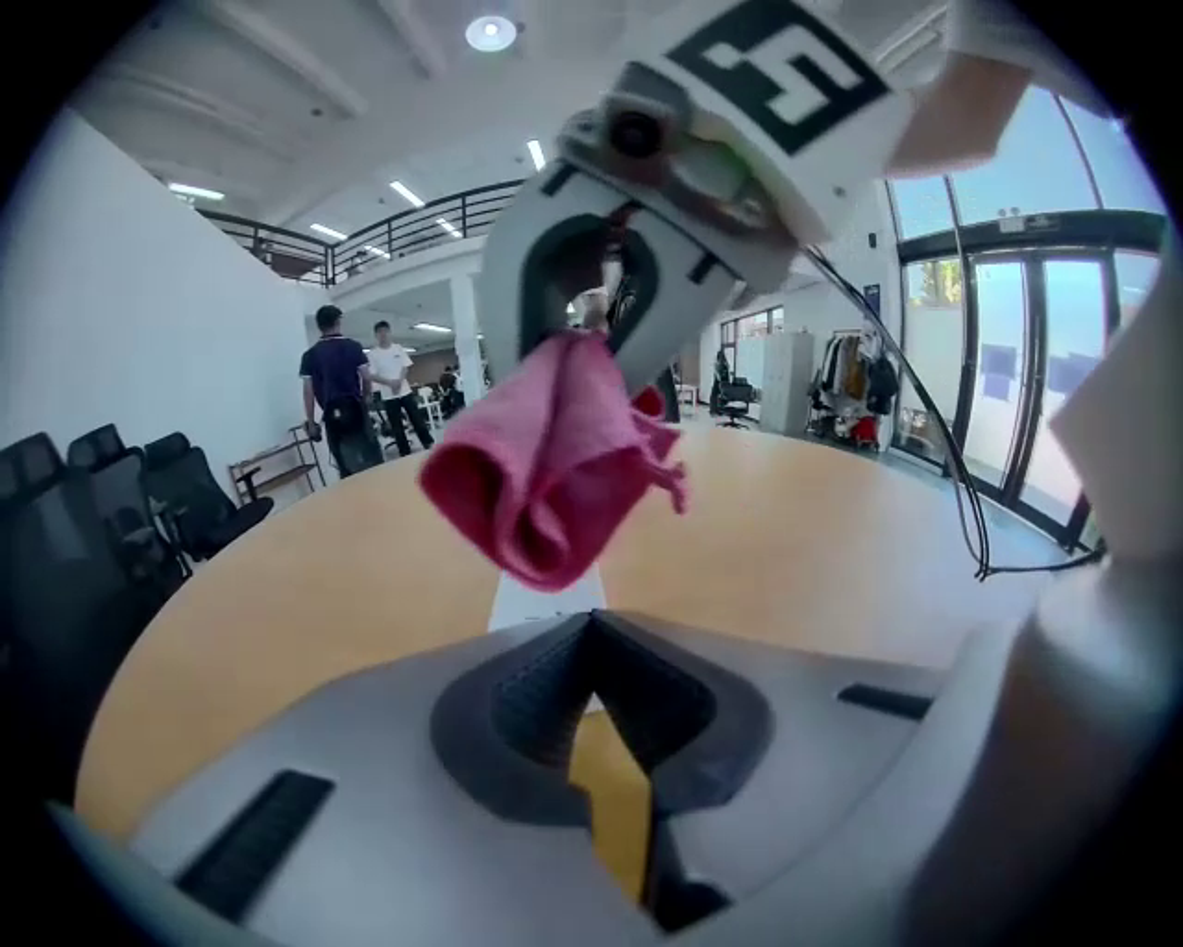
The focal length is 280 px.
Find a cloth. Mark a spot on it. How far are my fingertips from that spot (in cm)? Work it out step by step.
Where the fingertips would meet: pixel (611, 602), depth ≈ 11.0 cm
Cloth: pixel (540, 468), depth ≈ 8.9 cm
Forward = object depth - fingertip depth = 8.9 - 11.0 = -2.1 cm
Right of the fingertips ≈ -2.5 cm
Down from the fingertips ≈ -5.5 cm
Total distance = √(forward² + right² + down²) = √((-2.1)² + (-2.5)² + (-5.5)²) = 6.4 cm
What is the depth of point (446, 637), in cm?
16.2
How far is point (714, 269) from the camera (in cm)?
10.0
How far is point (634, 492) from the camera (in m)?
0.099
